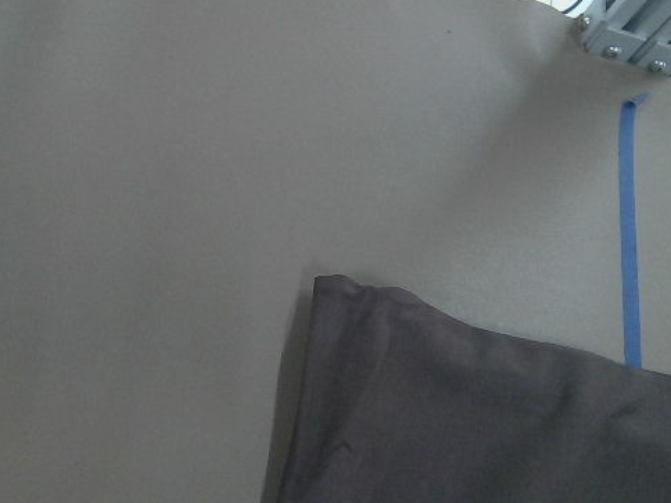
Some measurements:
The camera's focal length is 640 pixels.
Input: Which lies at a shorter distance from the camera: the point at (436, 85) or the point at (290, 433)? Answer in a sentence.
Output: Pretty sure it's the point at (290, 433).
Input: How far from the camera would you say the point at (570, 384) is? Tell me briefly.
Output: 33.5 cm, roughly.
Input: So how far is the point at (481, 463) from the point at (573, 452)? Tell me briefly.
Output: Estimated: 4.9 cm.
